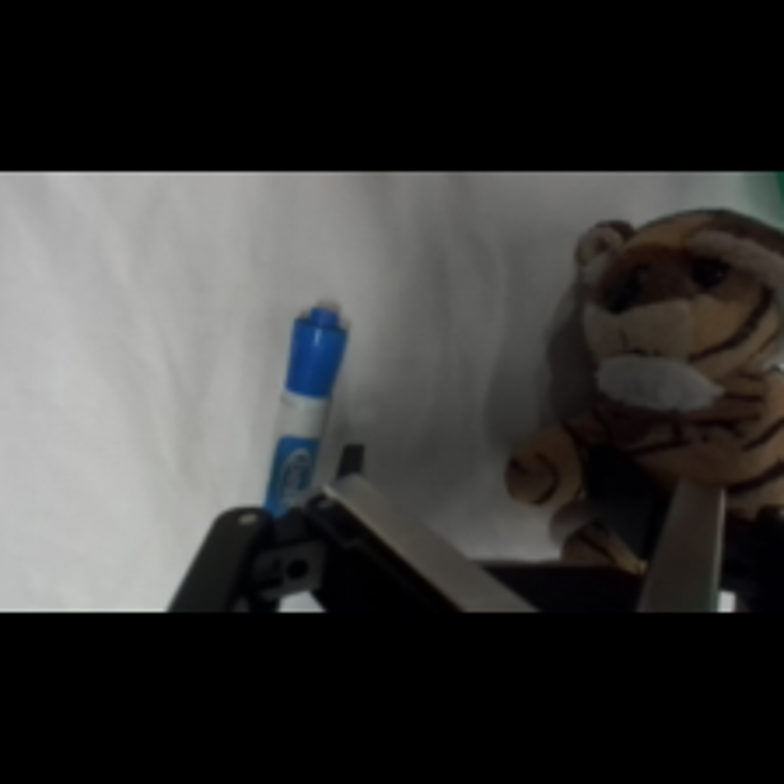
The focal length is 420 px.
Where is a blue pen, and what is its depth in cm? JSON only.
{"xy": [309, 407], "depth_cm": 14.7}
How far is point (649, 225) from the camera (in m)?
0.119
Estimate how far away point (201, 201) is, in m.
0.139
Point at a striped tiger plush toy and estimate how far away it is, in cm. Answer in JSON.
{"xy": [673, 393], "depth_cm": 11.6}
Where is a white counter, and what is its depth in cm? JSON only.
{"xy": [141, 351], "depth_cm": 14.9}
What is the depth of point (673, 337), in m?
0.111
